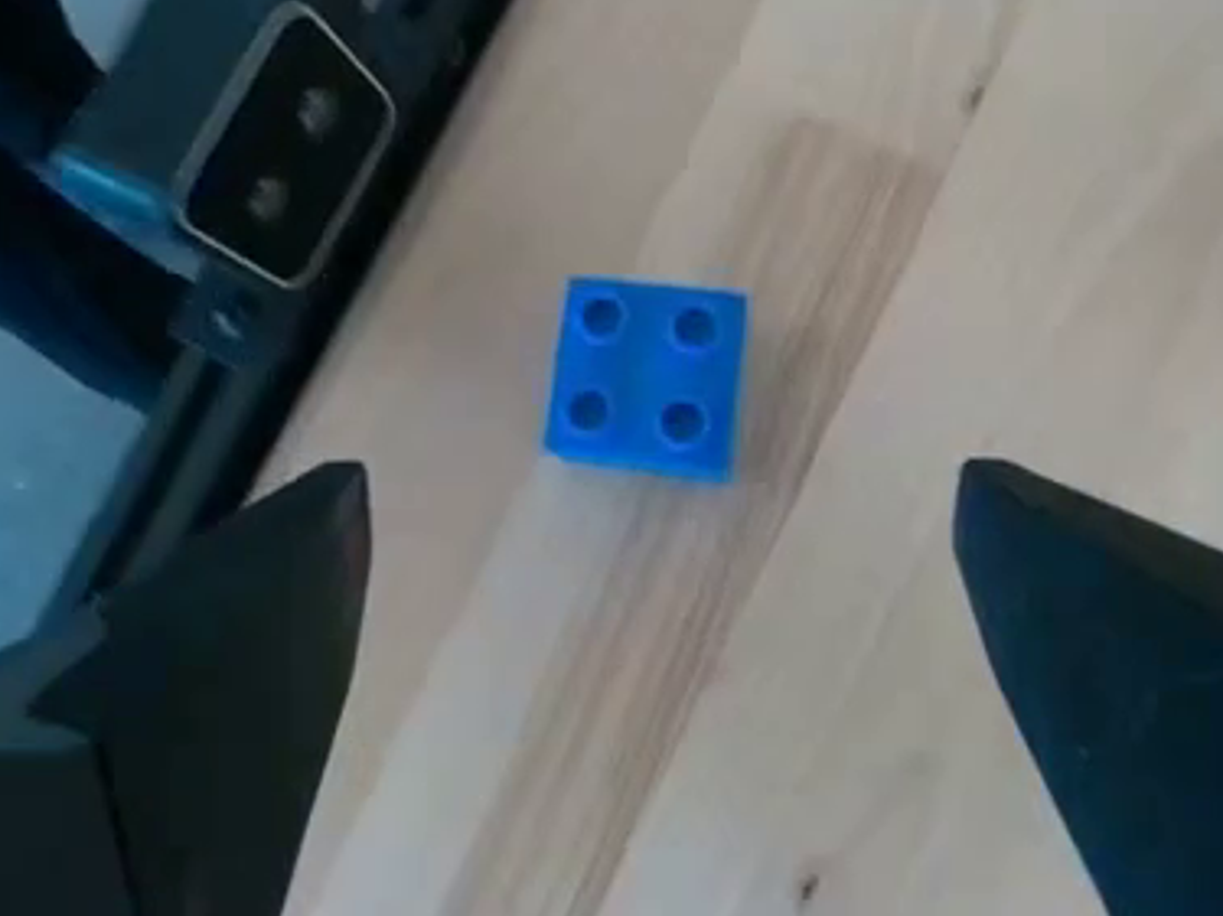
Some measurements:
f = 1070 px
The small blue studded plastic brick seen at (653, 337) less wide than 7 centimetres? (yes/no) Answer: yes
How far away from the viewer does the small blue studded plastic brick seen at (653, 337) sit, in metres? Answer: ~0.183 metres
